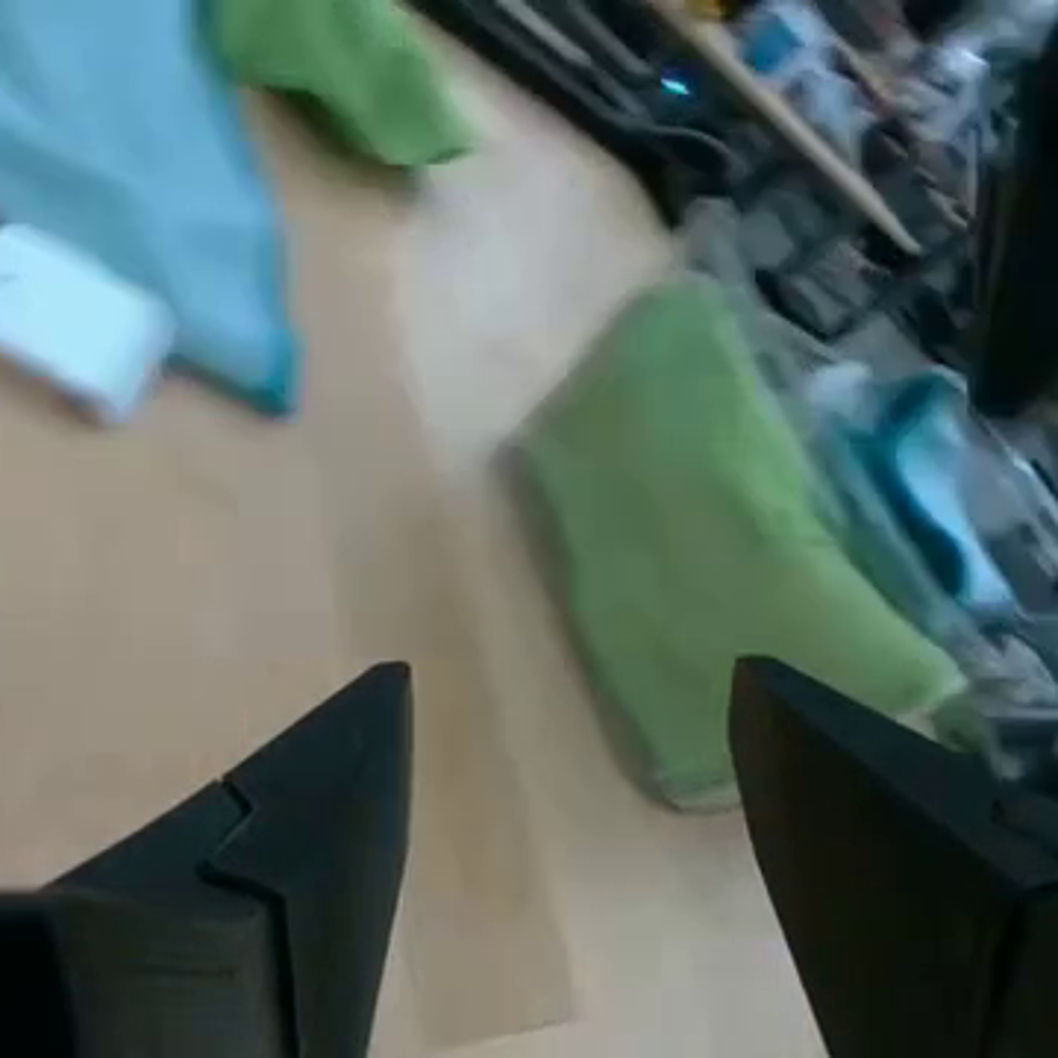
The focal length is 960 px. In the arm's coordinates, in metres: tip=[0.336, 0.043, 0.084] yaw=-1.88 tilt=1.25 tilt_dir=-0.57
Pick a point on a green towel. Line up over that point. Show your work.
Green towel: pixel (712, 577)
Spot straight below the gripper: (173, 965)
Error right in the image ≈ 0.116 m
Error up in the image ≈ 0.126 m
Image right, in the arm's axes = (cos(yaw), sin(yaw)) = (cos(-1.88), sin(-1.88)) = (-0.304, -0.953)
Image up, in the arm's axes = (-sin(yaw), cos(yaw)) = (0.953, -0.304)
Move = error right × image right + error up × image up = 0.116 × (-0.304, -0.953) + 0.126 × (0.953, -0.304) = (0.085, -0.149) m
Target = tip + move = (0.336, 0.043) + (0.085, -0.149) = (0.421, -0.106) m
Distance to move = √(0.085² + (-0.149)²) = 0.172 m
Lined up before the move (within 0.02 m)? 0.172 ≥ 0.02, so no
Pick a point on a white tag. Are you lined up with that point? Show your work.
White tag: pixel (33, 304)
Spot straight below the gripper: (173, 965)
Error right in the image ≈ -0.073 m
Error up in the image ≈ 0.130 m
Image right, in the arm's axes = (cos(yaw), sin(yaw)) = (cos(-1.88), sin(-1.88)) = (-0.304, -0.953)
Image up, in the arm's axes = (-sin(yaw), cos(yaw)) = (0.953, -0.304)
Move = error right × image right + error up × image up = -0.073 × (-0.304, -0.953) + 0.130 × (0.953, -0.304) = (0.146, 0.030) m
Target = tip + move = (0.336, 0.043) + (0.146, 0.030) = (0.482, 0.073) m
Distance to move = √(0.146² + 0.030²) = 0.149 m
Lined up (within 0.02 m)? 0.149 ≥ 0.02, so no
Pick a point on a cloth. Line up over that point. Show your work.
Cloth: pixel (45, 113)
Spot straight below the gripper: (173, 965)
Error right in the image ≈ -0.095 m
Error up in the image ≈ 0.191 m
Image right, in the arm's axes = (cos(yaw), sin(yaw)) = (cos(-1.88), sin(-1.88)) = (-0.304, -0.953)
Image up, in the arm's axes = (-sin(yaw), cos(yaw)) = (0.953, -0.304)
Move = error right × image right + error up × image up = -0.095 × (-0.304, -0.953) + 0.191 × (0.953, -0.304) = (0.211, 0.032) m
Target = tip + move = (0.336, 0.043) + (0.211, 0.032) = (0.547, 0.075) m
Distance to move = √(0.211² + 0.032²) = 0.213 m
Lined up before the move (within 0.02 m)? 0.213 ≥ 0.02, so no
